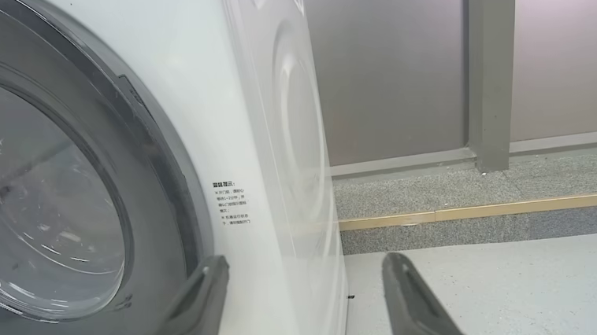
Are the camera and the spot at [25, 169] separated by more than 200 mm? yes
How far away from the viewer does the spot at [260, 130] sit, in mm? 389 mm
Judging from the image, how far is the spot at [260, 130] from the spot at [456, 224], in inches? 33.4 in
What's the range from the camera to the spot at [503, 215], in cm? 102.9 cm
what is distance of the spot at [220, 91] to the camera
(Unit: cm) 36.0 cm
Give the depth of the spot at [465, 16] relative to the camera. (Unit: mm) 1188 mm
